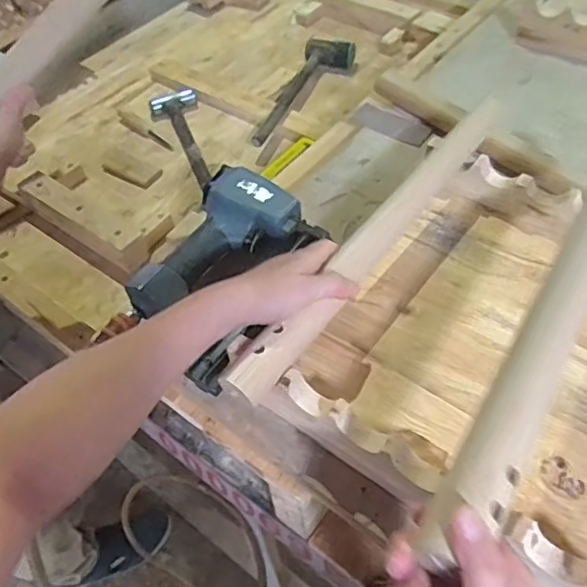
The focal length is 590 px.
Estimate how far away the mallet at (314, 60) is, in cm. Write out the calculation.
Opposite edges: (251, 139), (355, 50)
True size ≈ 25.0 cm
Size in the image = √((355 - 251)² + (139 - 50)²) = 137 px
Depth = focal length × true size / size in the image = 590 × 25.0 / 137 = 107.7 cm
